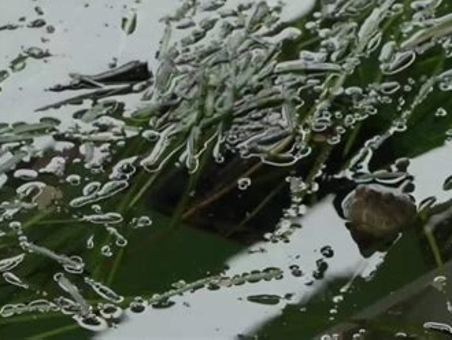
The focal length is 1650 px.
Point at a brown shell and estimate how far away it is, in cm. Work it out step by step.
Location: (378, 210)
Edge pixels: (343, 204), (414, 215)
Apparent span = √((414 − 343)² + (215 − 204)²) = 72 px
Real span ≈ 3.2 cm
Depth = focal length × real span ÷ apparent span = 1650 × 3.2 ÷ 72 = 73.3 cm
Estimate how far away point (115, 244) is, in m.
0.72
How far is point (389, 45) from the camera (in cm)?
80.4
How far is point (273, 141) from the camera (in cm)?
76.4
